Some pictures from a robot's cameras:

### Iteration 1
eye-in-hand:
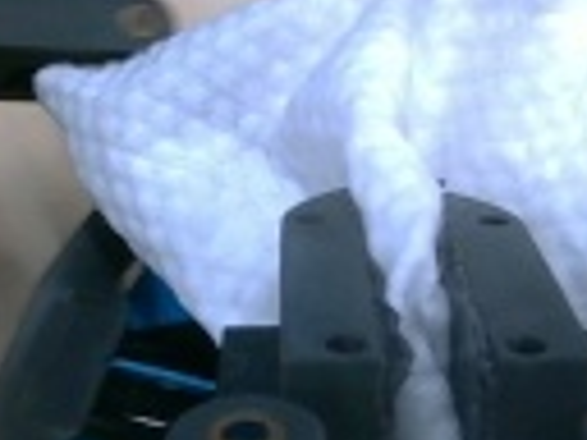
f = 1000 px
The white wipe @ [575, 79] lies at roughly 9.7 cm from the camera.
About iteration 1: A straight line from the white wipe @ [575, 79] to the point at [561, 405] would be 3.9 cm long.

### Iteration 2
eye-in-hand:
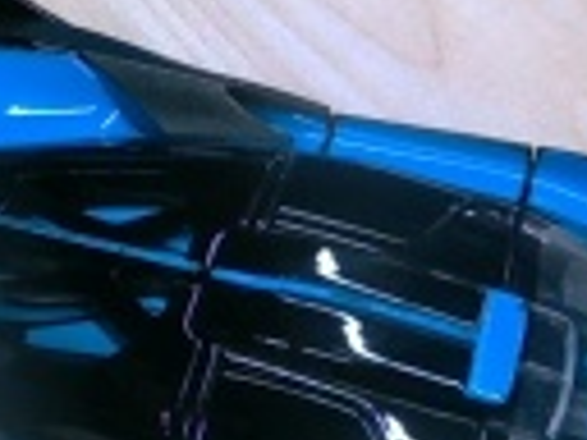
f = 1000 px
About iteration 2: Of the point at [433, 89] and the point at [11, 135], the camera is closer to the point at [11, 135].

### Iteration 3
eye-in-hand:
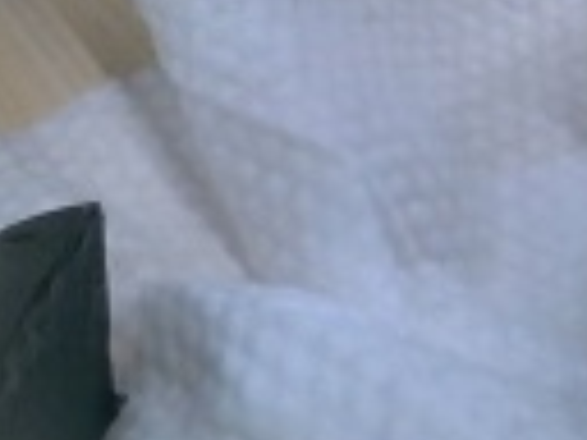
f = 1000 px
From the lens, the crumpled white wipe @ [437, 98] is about 11.1 cm away.
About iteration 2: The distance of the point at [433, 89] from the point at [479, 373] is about 6.9 cm.

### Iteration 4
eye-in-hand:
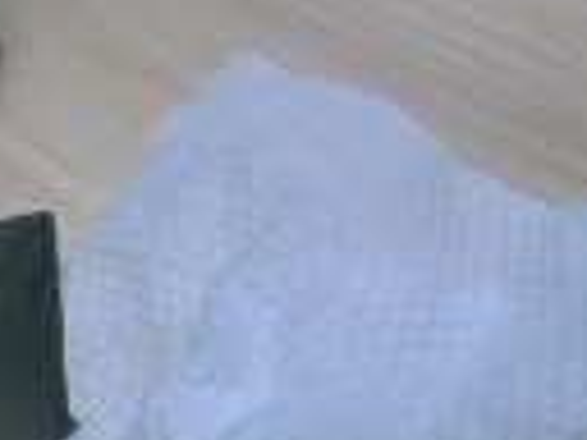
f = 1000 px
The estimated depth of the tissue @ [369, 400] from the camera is 14.1 cm.
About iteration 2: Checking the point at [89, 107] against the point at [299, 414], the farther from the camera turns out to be the point at [89, 107].
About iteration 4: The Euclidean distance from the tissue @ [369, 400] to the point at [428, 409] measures 0.9 cm.
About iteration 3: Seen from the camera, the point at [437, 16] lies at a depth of 12.0 cm.
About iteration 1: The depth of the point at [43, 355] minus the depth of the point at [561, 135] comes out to 3.4 cm.
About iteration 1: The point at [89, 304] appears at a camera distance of 12.6 cm.
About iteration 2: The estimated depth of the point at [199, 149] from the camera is 11.3 cm.
